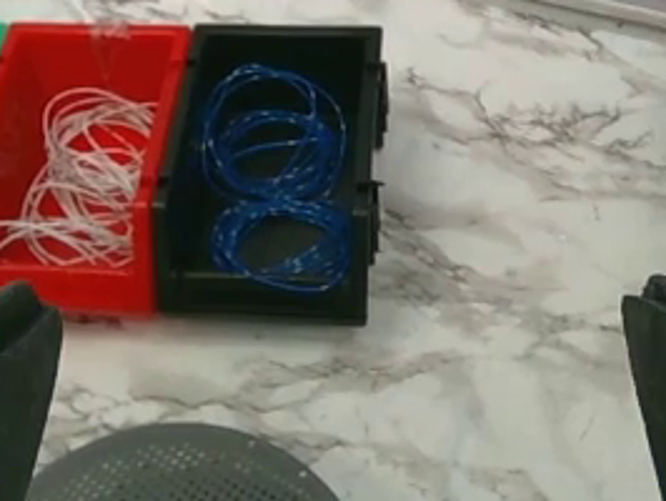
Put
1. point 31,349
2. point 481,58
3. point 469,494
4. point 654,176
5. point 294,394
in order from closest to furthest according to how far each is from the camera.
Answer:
point 31,349, point 469,494, point 294,394, point 654,176, point 481,58

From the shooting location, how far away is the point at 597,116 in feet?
2.14

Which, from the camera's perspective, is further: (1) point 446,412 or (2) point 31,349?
(1) point 446,412

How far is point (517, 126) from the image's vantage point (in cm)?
65.1

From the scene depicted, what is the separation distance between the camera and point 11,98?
0.62m

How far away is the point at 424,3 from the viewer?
72.0 cm

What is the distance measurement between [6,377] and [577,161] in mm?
543

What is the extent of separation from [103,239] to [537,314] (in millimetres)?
273

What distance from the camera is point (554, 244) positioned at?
60.1cm

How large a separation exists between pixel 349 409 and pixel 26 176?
0.850 feet

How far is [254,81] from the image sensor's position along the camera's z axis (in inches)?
24.78

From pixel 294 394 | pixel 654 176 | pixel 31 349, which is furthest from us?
pixel 654 176

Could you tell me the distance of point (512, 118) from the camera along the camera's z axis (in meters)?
0.66

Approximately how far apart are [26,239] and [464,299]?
27.0 centimetres

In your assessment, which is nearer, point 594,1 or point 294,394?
point 294,394

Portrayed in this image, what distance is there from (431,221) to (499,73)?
13.2 centimetres

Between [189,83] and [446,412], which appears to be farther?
[189,83]

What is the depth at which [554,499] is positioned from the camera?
1.706 feet

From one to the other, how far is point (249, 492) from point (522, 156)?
0.29 m

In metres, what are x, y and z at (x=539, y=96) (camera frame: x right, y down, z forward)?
(0.142, -0.106, 0.663)

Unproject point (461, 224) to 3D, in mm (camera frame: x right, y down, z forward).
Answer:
(81, -17, 615)

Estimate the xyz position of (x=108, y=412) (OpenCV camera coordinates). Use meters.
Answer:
(-0.126, 0.090, 0.571)

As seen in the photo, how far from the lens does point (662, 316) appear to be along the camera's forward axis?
130mm
